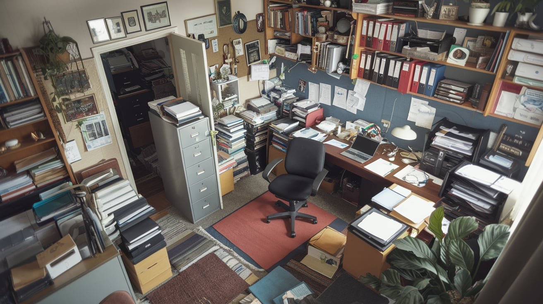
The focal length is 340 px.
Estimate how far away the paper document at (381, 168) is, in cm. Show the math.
Endpoints: (363, 167), (399, 166)
Physical size ≈ 37.1 cm
Apparent size = sqrt((399 - 363)^2 + (167 - 166)^2) = 36 px
Distance = focal length * physical size / apparent size = 340 * 37.1 / 36 = 350.4 cm
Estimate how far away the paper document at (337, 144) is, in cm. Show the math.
Endpoints: (323, 143), (349, 145)
Physical size ≈ 30.5 cm
Apparent size = sqrt((349 - 323)^2 + (145 - 143)^2) = 26 px
Distance = focal length * physical size / apparent size = 340 * 30.5 / 26 = 398.8 cm
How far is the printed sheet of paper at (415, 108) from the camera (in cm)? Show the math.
Endpoints: (420, 99), (414, 122)
Physical size ≈ 24.9 cm
Apparent size = sqrt((420 - 414)^2 + (122 - 99)^2) = 24 px
Distance = focal length * physical size / apparent size = 340 * 24.9 / 24 = 352.8 cm
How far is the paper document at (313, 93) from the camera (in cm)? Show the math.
Endpoints: (314, 83), (314, 101)
Physical size ≈ 24.9 cm
Apparent size = 101 - 83 = 18 px
Distance = focal length * physical size / apparent size = 340 * 24.9 / 18 = 470.3 cm
